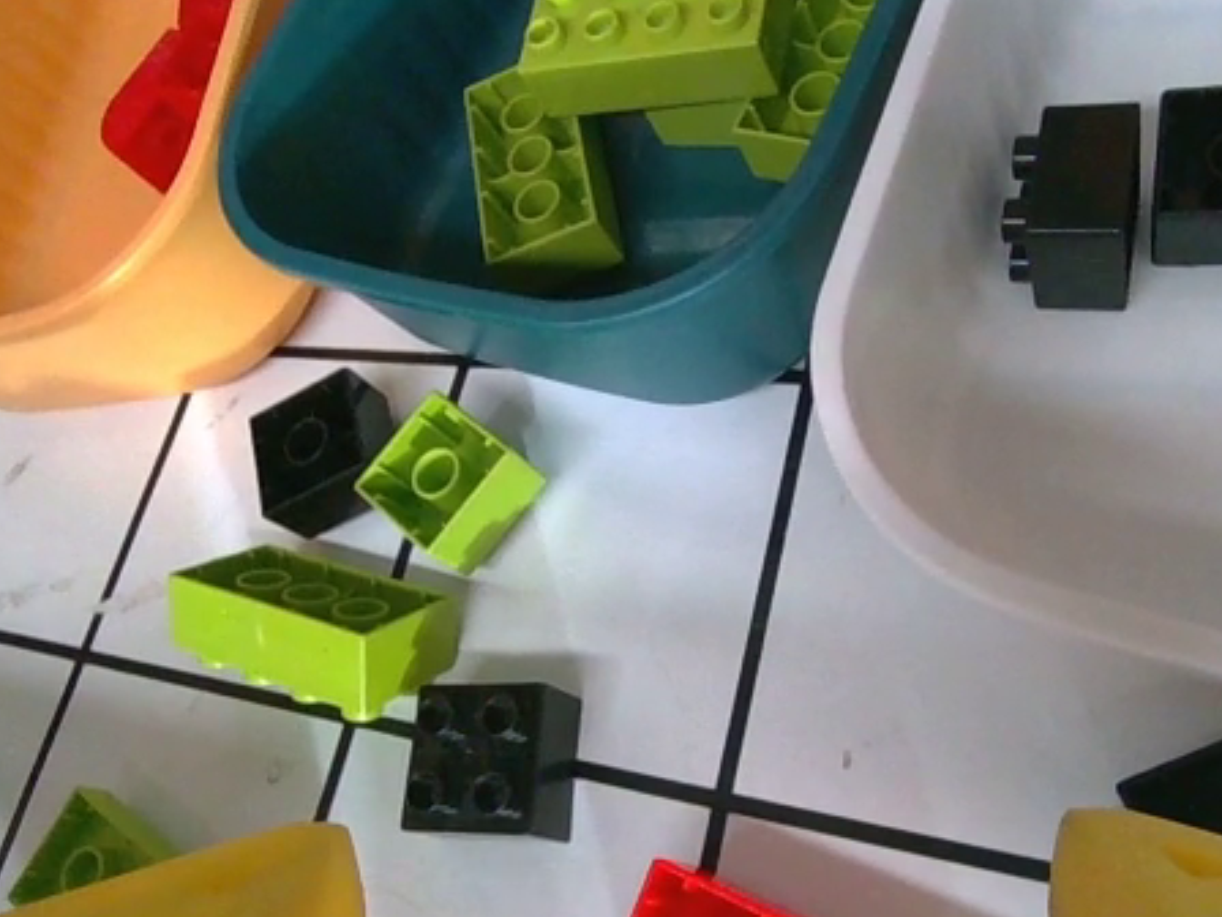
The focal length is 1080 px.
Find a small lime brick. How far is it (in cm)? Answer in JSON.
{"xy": [448, 481], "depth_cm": 25.8}
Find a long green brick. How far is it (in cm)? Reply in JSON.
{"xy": [680, 28], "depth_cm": 25.1}
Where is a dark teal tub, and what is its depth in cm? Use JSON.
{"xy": [345, 154], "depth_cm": 29.5}
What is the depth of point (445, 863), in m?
0.245
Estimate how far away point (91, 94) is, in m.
0.409
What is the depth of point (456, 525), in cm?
25.1
